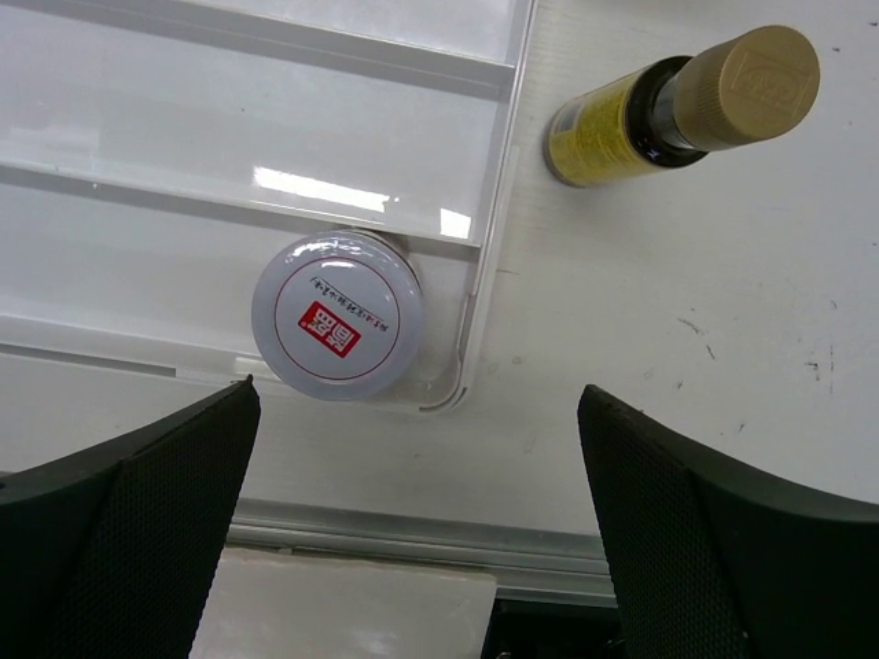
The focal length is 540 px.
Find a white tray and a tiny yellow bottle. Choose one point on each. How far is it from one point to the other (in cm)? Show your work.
White tray: pixel (181, 137), depth: about 26.3 cm
Tiny yellow bottle: pixel (736, 95), depth: about 13.7 cm
Offset in the image plane: about 20.7 cm
Depth offset = 26.3 - 13.7 = 12.6 cm
Straight-line distance = sqrt(offset in the image plane^2 + depth offset^2) = sqrt(20.7^2 + 12.6^2) = 24.2 cm
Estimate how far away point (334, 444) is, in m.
0.31
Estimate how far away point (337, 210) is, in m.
0.28
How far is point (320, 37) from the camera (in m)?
0.26
